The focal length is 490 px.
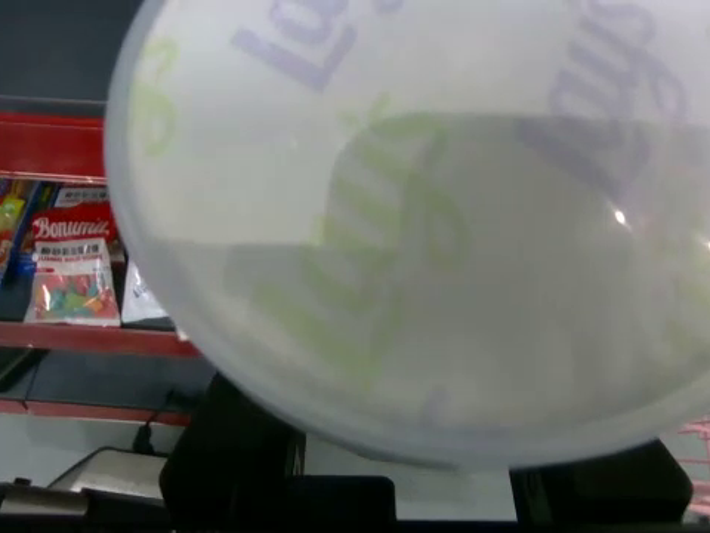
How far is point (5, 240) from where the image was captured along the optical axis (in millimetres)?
673

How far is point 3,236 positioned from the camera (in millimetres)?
676

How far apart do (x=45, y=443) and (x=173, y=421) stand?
290 mm

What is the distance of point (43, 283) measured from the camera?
25.93 inches

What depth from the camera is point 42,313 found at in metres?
0.655

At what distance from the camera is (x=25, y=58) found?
285 mm

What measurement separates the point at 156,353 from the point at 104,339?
7.3cm

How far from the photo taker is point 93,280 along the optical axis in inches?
25.78

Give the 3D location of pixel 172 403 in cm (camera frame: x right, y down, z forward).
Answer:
(-38.4, 28.8, 100.8)

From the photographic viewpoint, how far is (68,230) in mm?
661

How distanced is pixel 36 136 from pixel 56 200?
0.510 meters

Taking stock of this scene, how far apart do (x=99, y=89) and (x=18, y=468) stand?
3.553ft

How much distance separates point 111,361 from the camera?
40.95 inches

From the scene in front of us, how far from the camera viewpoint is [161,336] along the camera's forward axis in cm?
66.1

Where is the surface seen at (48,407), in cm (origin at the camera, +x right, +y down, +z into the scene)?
(-66.0, 30.4, 102.8)

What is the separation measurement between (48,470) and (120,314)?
0.615 meters

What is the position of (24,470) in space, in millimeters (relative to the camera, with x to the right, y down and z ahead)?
(-710, 437, 1025)
